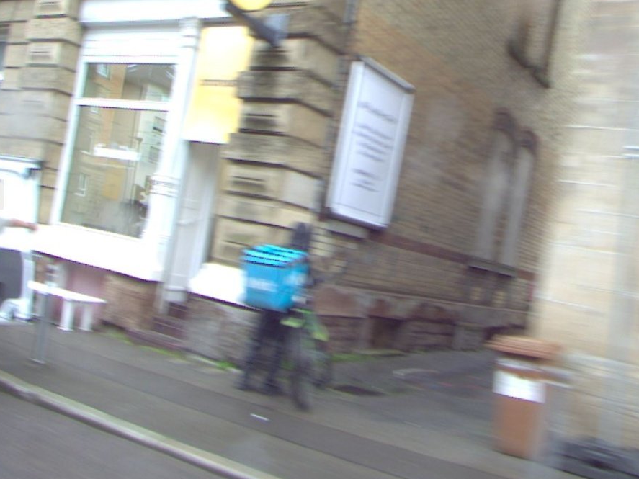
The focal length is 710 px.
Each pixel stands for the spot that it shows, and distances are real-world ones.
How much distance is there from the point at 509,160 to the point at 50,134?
24.7 ft

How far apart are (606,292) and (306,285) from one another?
2.96 meters

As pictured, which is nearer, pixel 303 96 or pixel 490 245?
pixel 303 96

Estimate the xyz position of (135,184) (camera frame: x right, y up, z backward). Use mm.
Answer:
(-2960, 848, -11813)

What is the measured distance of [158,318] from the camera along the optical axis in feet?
29.0

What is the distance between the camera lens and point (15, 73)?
11.2 m

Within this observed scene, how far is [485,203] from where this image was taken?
12.1 meters

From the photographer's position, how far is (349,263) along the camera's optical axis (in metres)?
8.94

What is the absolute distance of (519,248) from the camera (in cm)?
1348

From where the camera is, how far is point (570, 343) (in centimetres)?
586

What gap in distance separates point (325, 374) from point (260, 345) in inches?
41.3

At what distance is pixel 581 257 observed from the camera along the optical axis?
19.3 feet

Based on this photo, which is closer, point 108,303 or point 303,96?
point 303,96

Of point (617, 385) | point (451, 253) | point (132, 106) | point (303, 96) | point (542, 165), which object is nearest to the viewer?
point (617, 385)

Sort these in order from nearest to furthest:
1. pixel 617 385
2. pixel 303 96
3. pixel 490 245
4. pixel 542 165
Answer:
pixel 617 385 < pixel 303 96 < pixel 490 245 < pixel 542 165

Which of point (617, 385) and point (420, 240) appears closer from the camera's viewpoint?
point (617, 385)

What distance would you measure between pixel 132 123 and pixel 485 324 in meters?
6.84

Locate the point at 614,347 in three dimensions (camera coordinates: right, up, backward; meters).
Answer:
(2.41, -0.84, -5.63)

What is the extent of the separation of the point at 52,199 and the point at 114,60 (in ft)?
6.98

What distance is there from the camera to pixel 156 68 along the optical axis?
32.9 ft

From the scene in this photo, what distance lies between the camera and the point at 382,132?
9.05m

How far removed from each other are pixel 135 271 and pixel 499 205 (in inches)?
259

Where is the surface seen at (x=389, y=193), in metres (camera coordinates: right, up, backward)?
(0.94, 0.58, -9.37)
